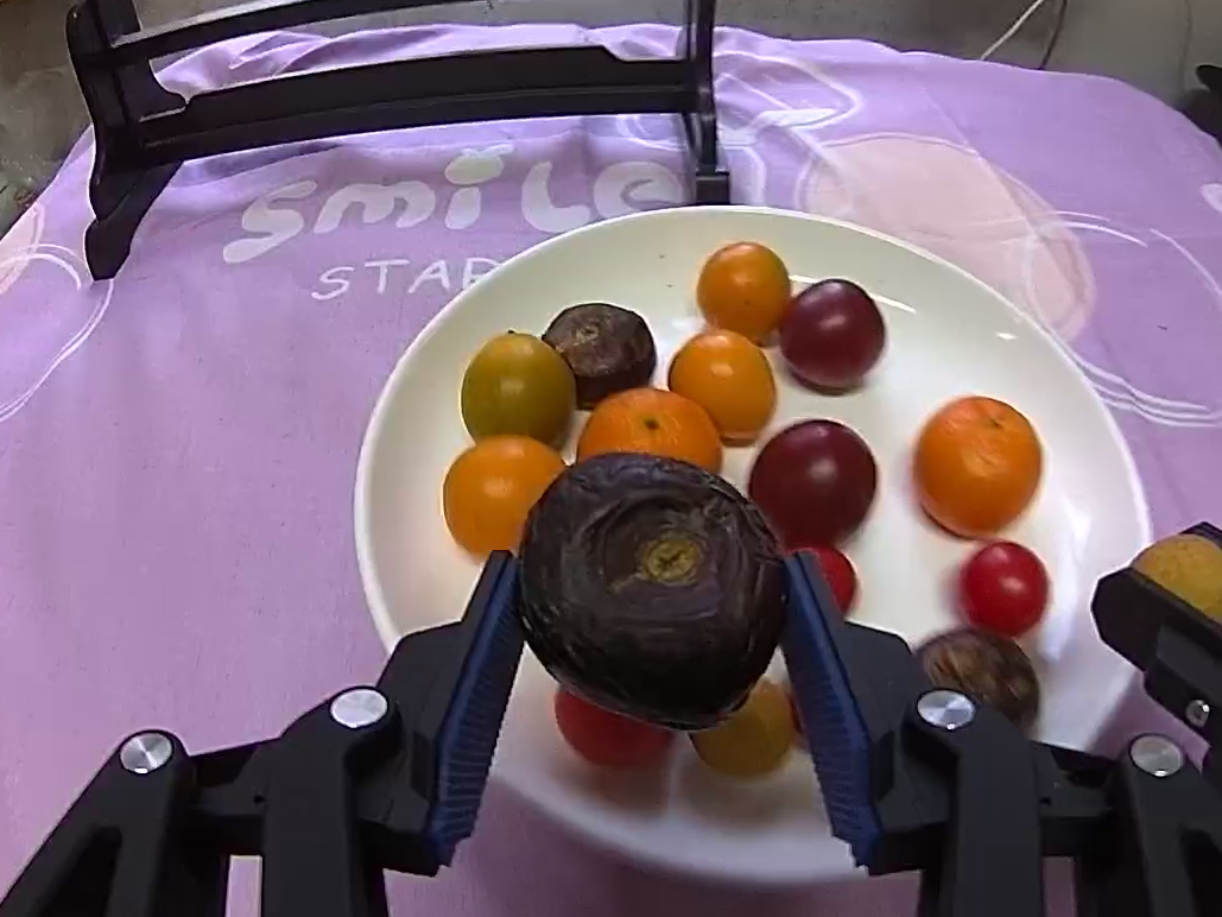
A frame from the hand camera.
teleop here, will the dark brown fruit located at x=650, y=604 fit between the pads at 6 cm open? yes
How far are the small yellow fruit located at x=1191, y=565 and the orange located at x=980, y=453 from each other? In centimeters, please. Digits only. 9.3
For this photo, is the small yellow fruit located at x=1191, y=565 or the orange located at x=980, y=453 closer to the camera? small yellow fruit
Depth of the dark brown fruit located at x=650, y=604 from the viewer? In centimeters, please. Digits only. 10.4
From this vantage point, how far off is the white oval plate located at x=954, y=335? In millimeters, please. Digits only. 277
